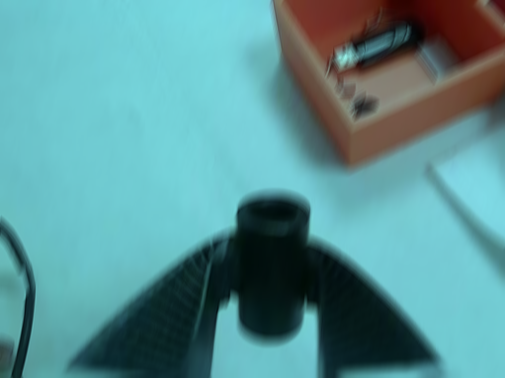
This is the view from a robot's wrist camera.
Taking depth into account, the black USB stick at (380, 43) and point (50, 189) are 231 millimeters apart.
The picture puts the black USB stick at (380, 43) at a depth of 276 millimeters.
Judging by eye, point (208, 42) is 321 millimeters from the camera.
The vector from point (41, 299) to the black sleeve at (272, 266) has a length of 196 millimeters.
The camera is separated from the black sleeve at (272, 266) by 126 millimeters.
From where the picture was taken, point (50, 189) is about 297 millimeters away.
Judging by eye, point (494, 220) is 232 millimeters from the camera.
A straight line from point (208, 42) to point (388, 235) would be 186 millimeters long.
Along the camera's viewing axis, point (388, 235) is 243 millimeters out.
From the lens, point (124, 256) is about 269 millimeters away.
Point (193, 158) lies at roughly 286 millimeters from the camera.
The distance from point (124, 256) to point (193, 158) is 72 millimeters.
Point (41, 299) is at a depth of 269 millimeters.
